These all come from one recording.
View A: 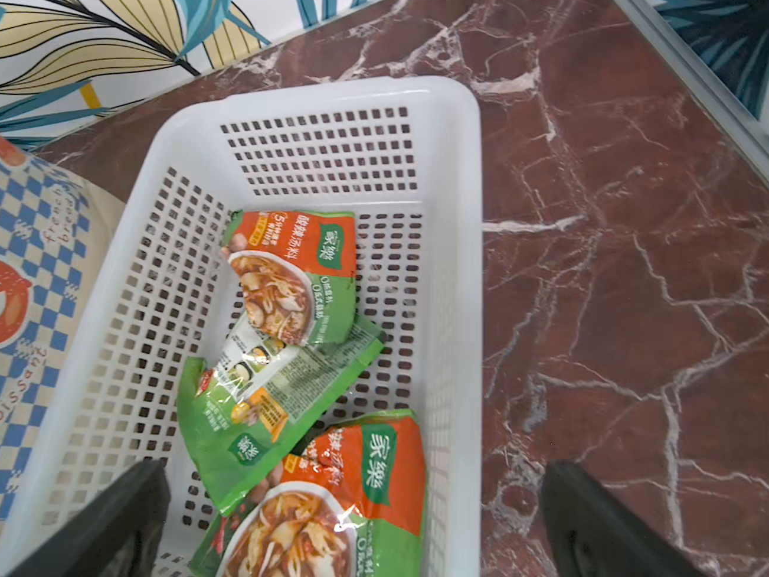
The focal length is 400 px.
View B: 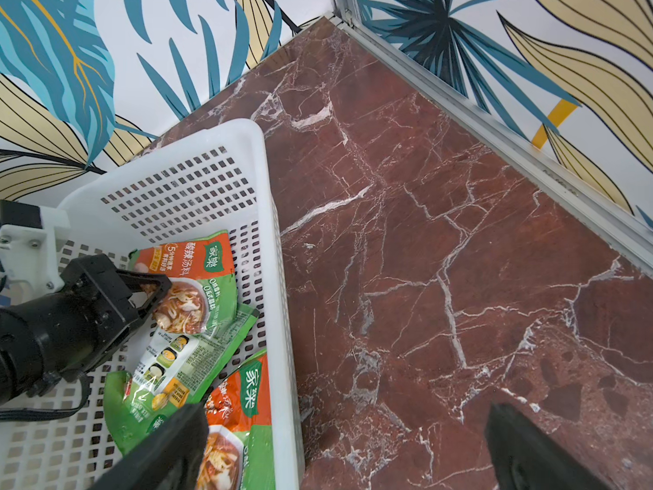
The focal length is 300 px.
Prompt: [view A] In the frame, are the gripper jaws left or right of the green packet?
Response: Right

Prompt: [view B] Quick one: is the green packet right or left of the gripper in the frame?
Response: Left

